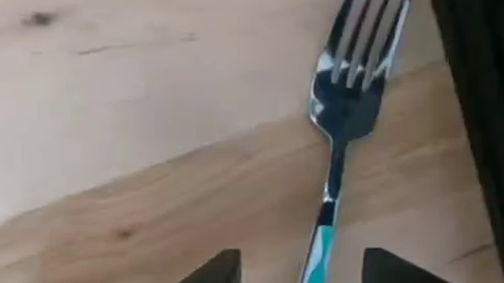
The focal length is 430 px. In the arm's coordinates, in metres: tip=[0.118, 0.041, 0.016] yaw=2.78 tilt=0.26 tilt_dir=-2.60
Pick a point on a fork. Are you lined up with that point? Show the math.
Fork: pixel (330, 177)
Going straight down, the gripper lands at: (276, 233)
Gap right in the image ≈ 0.017 m
Gap up in the image ≈ 0.019 m
Image right, in the arm's axes = (cos(yaw), sin(yaw)) = (cos(2.78), sin(2.78)) = (-0.935, 0.354)
Image up, in the arm's axes = (-sin(yaw), cos(yaw)) = (-0.354, -0.935)
Move = gap right * image right + gap up * image up = 0.017 * (-0.935, 0.354) + 0.019 * (-0.354, -0.935) = (-0.023, -0.012) m
Target = tip + move = (0.118, 0.041) + (-0.023, -0.012) = (0.095, 0.029) m
Distance to move = sqrt((-0.023)^2 + (-0.012)^2) = 0.026 m
Lined up (within 0.02 m)? 0.026 >= 0.02, so no
